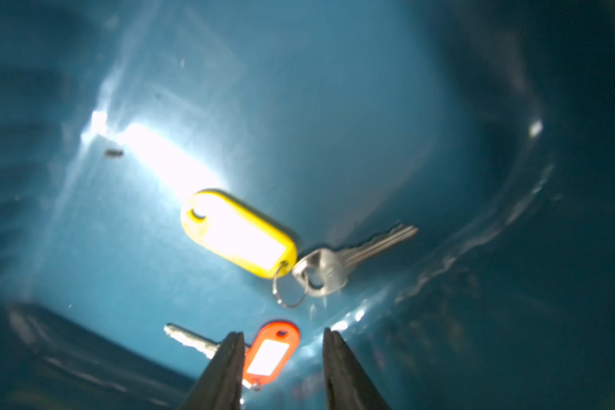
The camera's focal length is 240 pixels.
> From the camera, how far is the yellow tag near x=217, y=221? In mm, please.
93 millimeters.
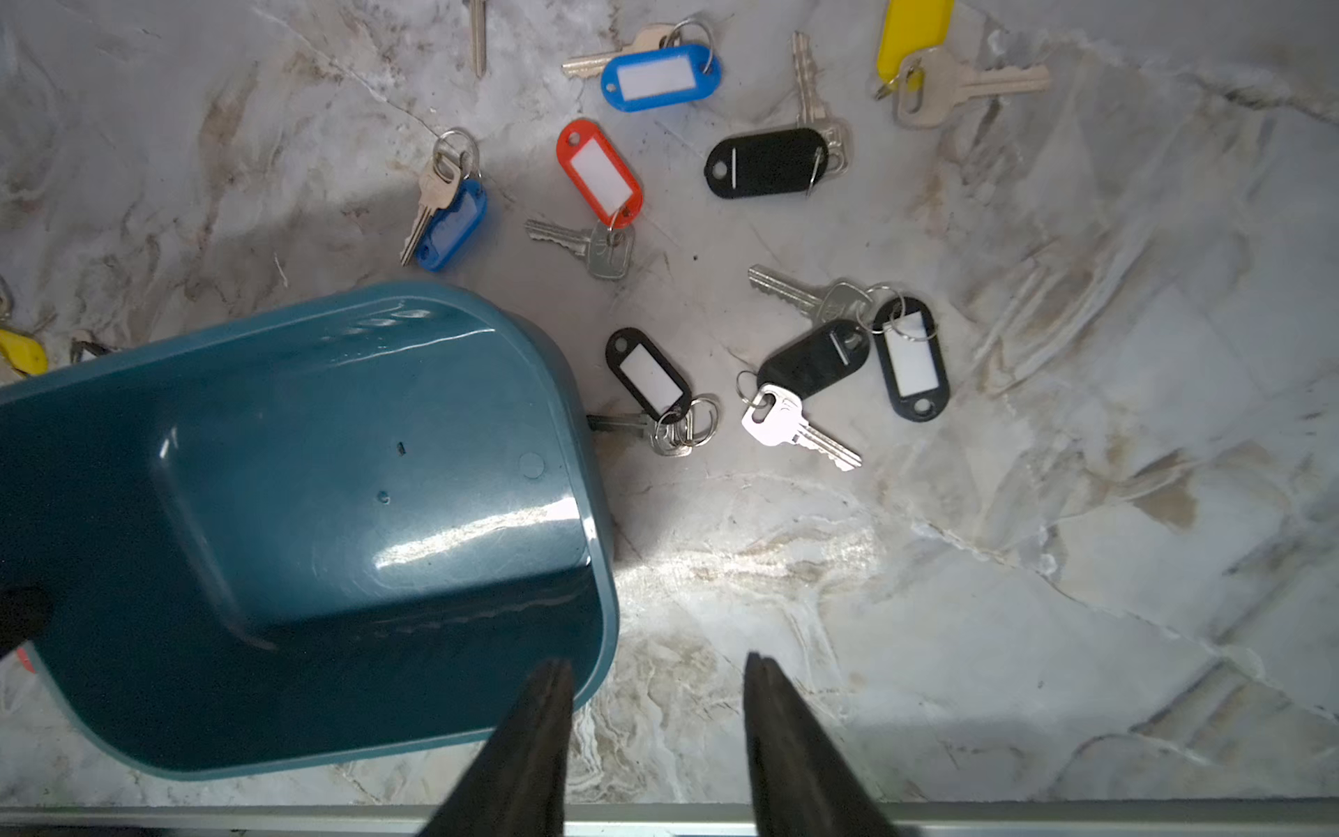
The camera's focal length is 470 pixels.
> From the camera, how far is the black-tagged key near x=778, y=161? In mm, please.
187 millimeters.
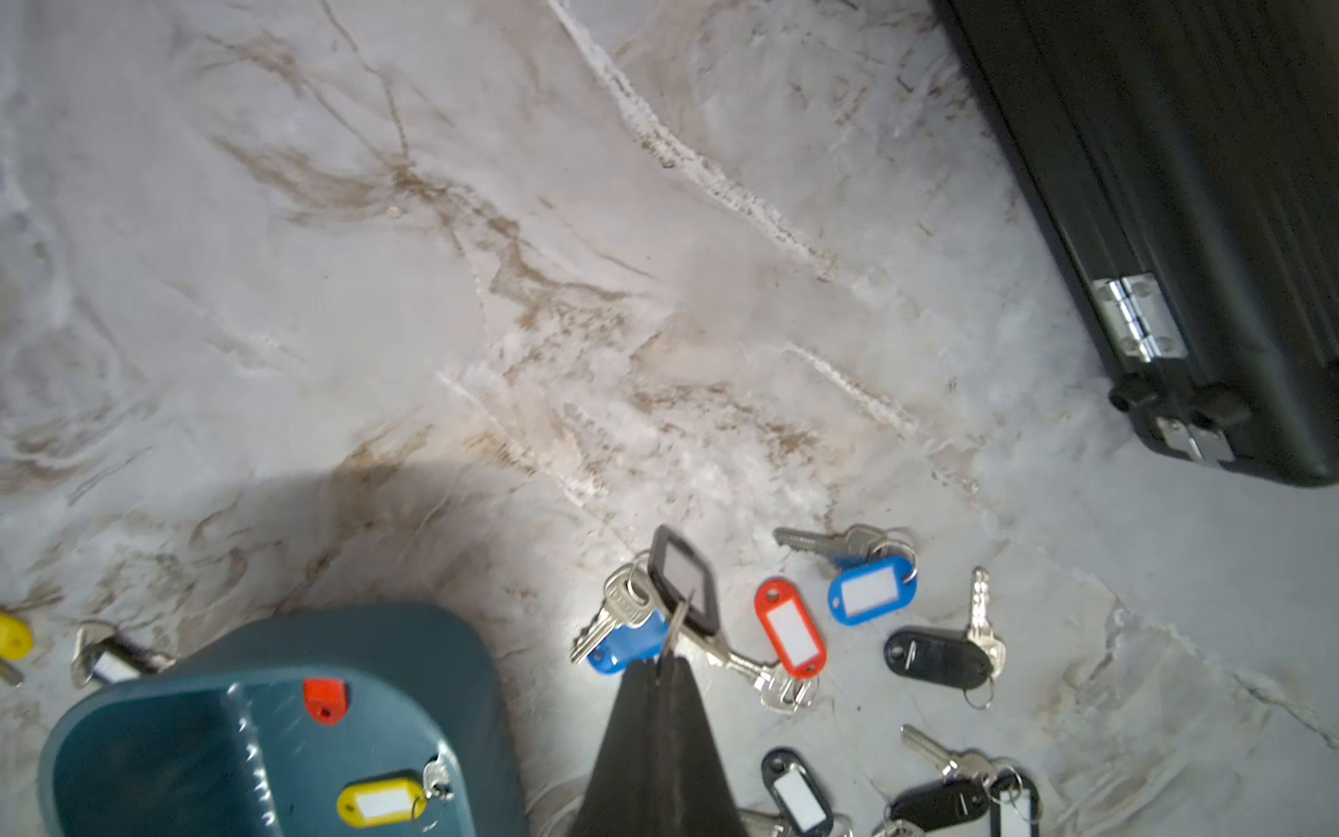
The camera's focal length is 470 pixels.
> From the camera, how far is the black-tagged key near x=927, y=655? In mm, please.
224 millimeters.
